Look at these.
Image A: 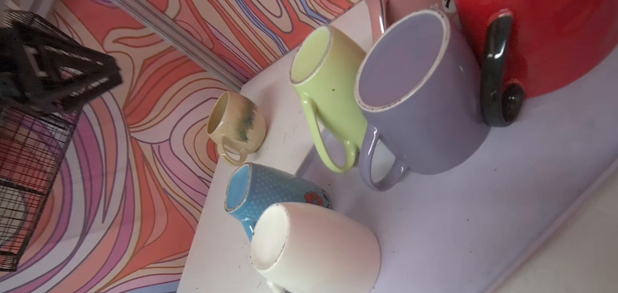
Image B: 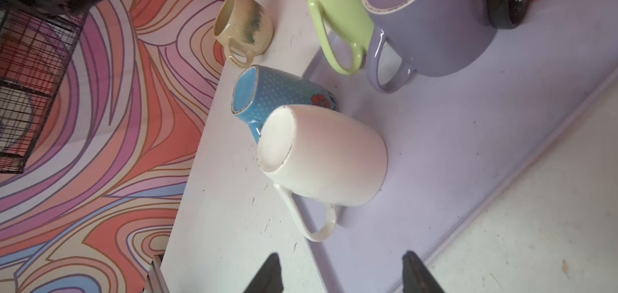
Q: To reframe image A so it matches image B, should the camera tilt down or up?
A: down
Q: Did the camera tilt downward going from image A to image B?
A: yes
